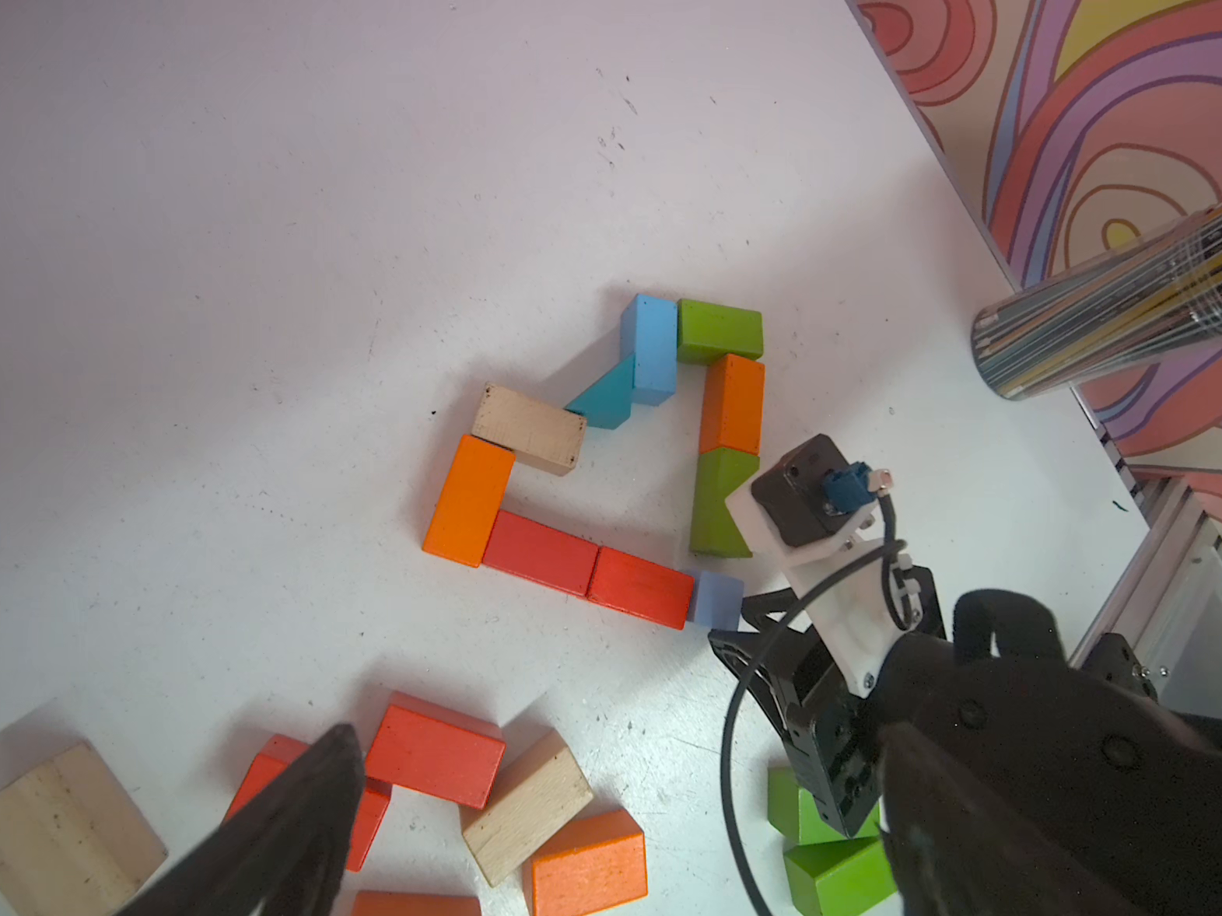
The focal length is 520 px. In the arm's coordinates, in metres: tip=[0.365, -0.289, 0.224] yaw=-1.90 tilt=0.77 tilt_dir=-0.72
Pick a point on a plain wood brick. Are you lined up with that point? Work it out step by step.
Plain wood brick: pixel (530, 428)
Going straight down, the gripper lands at: (481, 643)
Offset right in the picture ≈ 0.016 m
Offset up in the picture ≈ 0.107 m
Picture right, in the arm's axes = (cos(yaw), sin(yaw)) = (cos(-1.90), sin(-1.90)) = (-0.323, -0.946)
Picture up, in the arm's axes = (-sin(yaw), cos(yaw)) = (0.946, -0.323)
Move = offset right * picture right + offset up * picture up = 0.016 * (-0.323, -0.946) + 0.107 * (0.946, -0.323) = (0.096, -0.050) m
Target = tip + move = (0.365, -0.289) + (0.096, -0.050) = (0.461, -0.339) m
Distance to move = sqrt(0.096^2 + (-0.050)^2) = 0.108 m
Lined up (within 0.02 m)? 0.108 >= 0.02, so no
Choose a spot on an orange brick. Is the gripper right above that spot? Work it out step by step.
Orange brick: pixel (470, 501)
Going straight down, the gripper lands at: (481, 643)
Offset right in the picture ≈ -0.013 m
Offset up in the picture ≈ 0.069 m
Picture right, in the arm's axes = (cos(yaw), sin(yaw)) = (cos(-1.90), sin(-1.90)) = (-0.323, -0.946)
Picture up, in the arm's axes = (-sin(yaw), cos(yaw)) = (0.946, -0.323)
Move = offset right * picture right + offset up * picture up = -0.013 * (-0.323, -0.946) + 0.069 * (0.946, -0.323) = (0.069, -0.010) m
Target = tip + move = (0.365, -0.289) + (0.069, -0.010) = (0.434, -0.299) m
Distance to move = sqrt(0.069^2 + (-0.010)^2) = 0.070 m
Lined up (within 0.02 m)? 0.070 >= 0.02, so no
